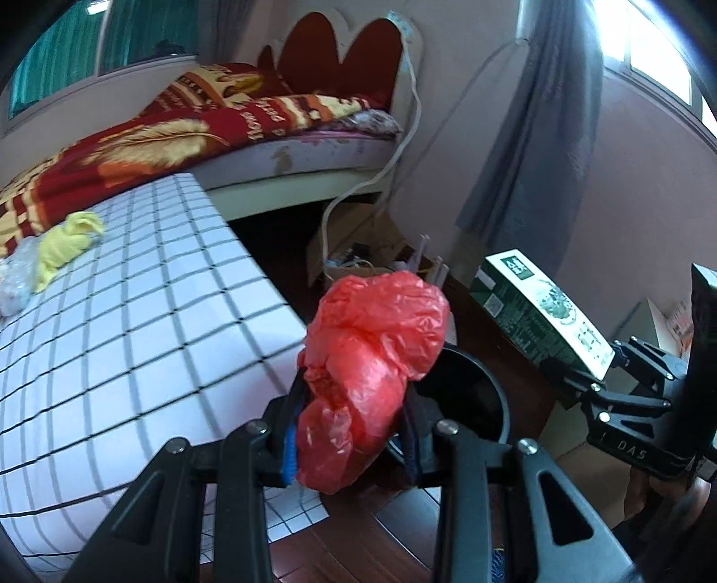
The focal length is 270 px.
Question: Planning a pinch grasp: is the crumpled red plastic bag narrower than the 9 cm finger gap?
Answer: Yes.

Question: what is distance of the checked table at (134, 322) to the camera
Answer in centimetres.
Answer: ~17 cm.

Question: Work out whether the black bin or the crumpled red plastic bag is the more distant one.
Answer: The black bin.

